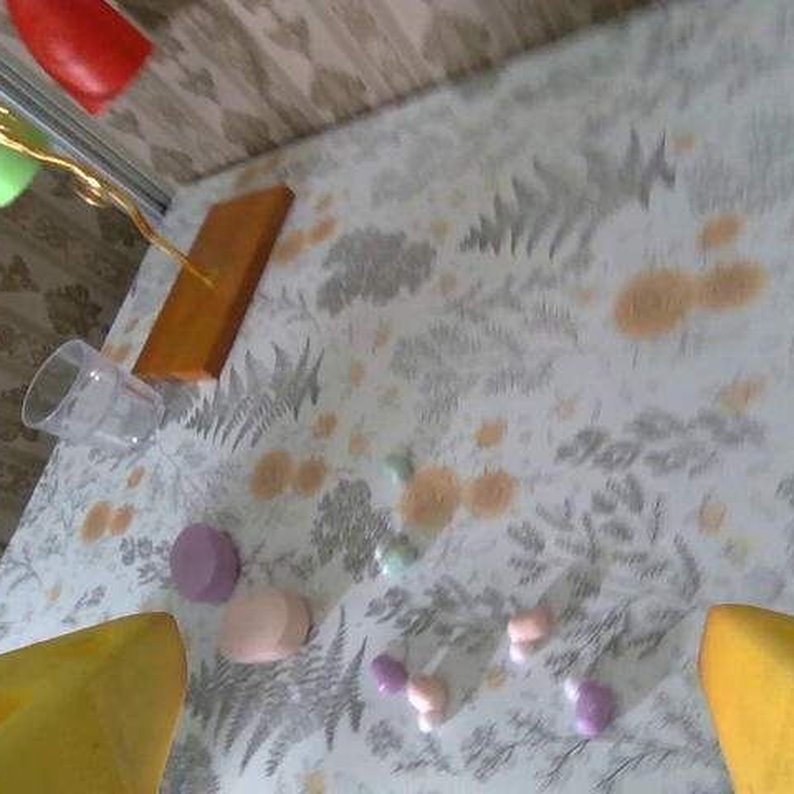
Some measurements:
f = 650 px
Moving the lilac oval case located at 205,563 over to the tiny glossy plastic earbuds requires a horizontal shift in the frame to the right.
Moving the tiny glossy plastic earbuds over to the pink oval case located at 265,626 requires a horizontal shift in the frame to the left.
